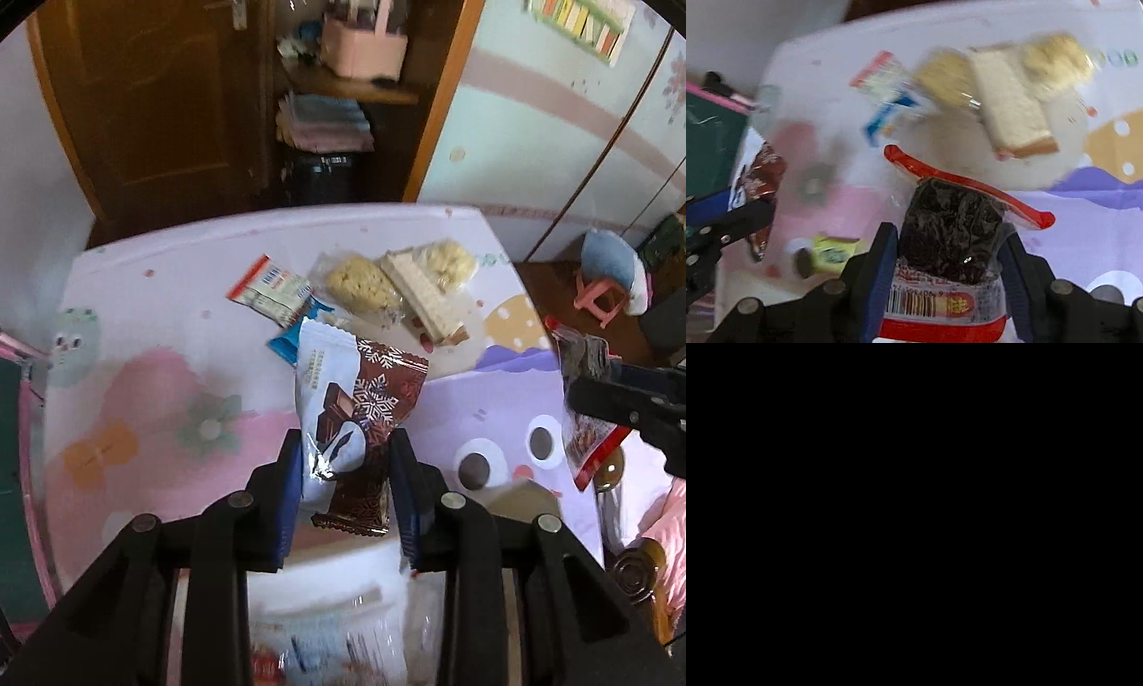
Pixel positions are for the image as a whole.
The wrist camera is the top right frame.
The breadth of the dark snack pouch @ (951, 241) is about 38 mm.
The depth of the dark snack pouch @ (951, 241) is 110 mm.
